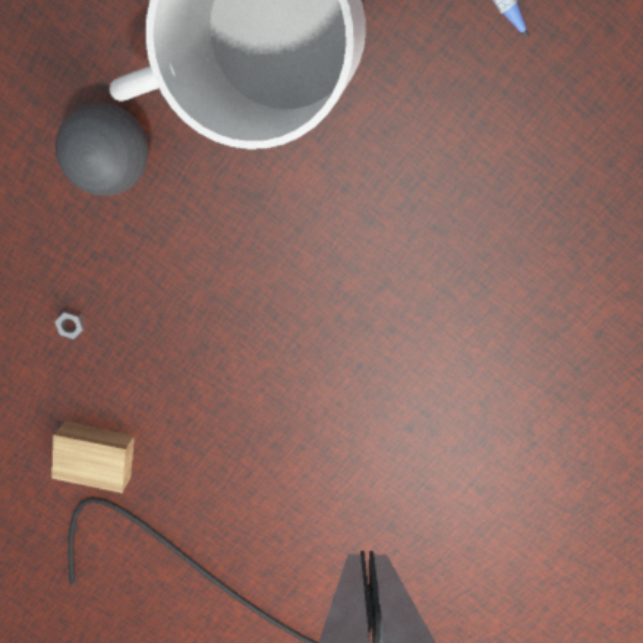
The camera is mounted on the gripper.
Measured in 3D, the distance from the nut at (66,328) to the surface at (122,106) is 14.8 centimeters.
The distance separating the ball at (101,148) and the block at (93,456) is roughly 21.5 centimeters.
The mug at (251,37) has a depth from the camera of 44.1 centimeters.
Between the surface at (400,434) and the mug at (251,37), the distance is 26.0 centimeters.
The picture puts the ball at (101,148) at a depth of 42.6 centimeters.
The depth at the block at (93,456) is 53.5 centimeters.
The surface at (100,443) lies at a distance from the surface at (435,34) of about 32.8 centimeters.
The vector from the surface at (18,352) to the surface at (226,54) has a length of 24.0 centimeters.
